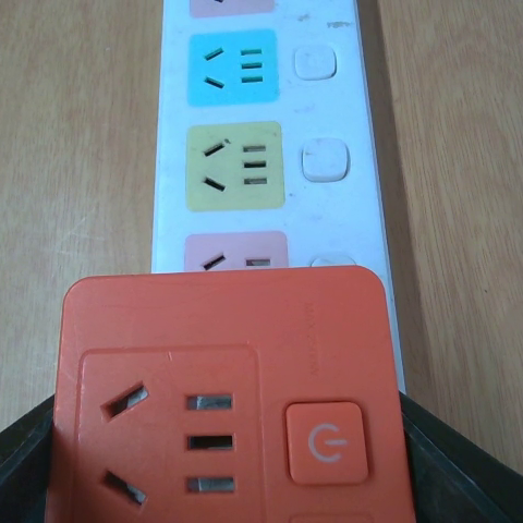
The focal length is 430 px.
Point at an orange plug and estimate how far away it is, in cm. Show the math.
Pixel: (230, 397)
Endpoints: (56, 394), (397, 394)
Span in pixels = 397 - 56 = 341 px
Real span: about 5.7 cm
Depth = focal length * real span / span in pixels = 430 * 5.7 / 341 = 7.2 cm
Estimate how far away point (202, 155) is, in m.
0.15
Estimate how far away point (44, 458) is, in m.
0.07
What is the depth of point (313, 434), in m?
0.07
